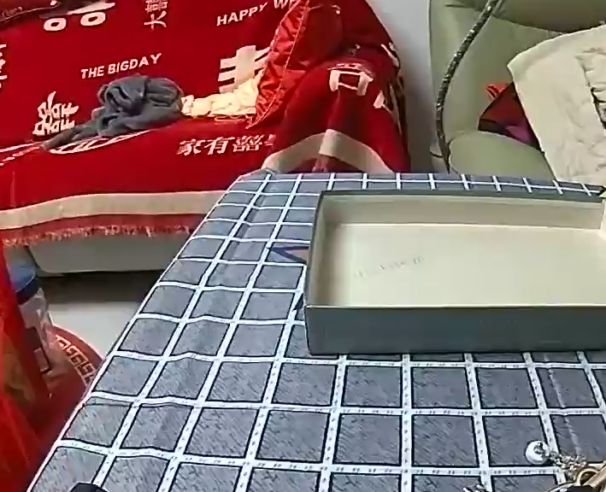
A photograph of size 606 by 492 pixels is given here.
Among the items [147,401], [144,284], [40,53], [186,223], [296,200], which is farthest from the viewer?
[40,53]

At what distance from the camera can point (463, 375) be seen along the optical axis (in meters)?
0.30

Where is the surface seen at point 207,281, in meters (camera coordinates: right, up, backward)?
(-0.077, -0.027, -0.420)

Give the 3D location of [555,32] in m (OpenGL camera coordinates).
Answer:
(0.706, 0.651, -1.320)

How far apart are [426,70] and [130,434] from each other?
1808 mm

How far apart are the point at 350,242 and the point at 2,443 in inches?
13.13

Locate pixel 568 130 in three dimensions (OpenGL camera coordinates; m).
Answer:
(0.463, 0.222, -0.841)

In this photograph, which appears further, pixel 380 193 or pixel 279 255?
pixel 380 193

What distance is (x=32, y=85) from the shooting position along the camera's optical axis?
1.76 metres

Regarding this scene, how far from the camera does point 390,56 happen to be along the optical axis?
1676 millimetres

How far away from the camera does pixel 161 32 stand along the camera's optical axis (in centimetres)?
168.4

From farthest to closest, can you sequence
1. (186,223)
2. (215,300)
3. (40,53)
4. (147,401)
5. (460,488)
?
(40,53) > (186,223) > (215,300) > (147,401) > (460,488)

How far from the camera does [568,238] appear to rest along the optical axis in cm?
46.0

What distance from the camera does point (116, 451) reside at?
259 mm

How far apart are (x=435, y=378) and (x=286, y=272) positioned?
0.17 m

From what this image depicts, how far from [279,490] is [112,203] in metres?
1.14

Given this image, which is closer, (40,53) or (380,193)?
(380,193)

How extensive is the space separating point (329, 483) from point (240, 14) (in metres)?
1.69

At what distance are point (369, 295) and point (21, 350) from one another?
42.2cm

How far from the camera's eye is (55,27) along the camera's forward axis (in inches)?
67.88

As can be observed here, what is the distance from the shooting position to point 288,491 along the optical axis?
0.23m

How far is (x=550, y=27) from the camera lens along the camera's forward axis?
1321mm
